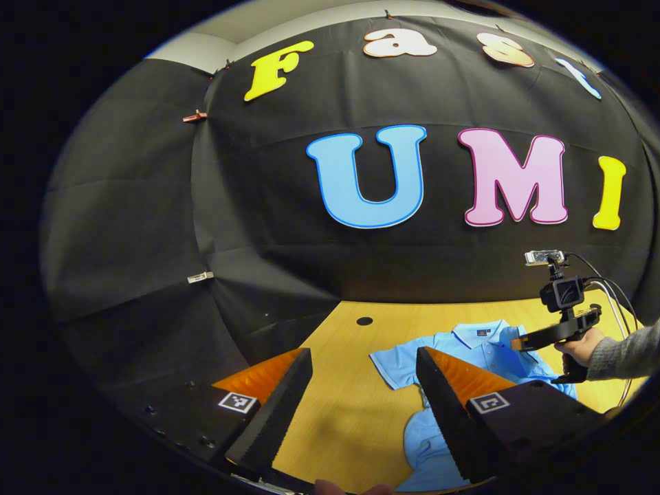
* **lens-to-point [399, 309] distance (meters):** 0.691
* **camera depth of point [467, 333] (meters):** 0.477
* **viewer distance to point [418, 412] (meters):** 0.271
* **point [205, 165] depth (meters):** 0.665
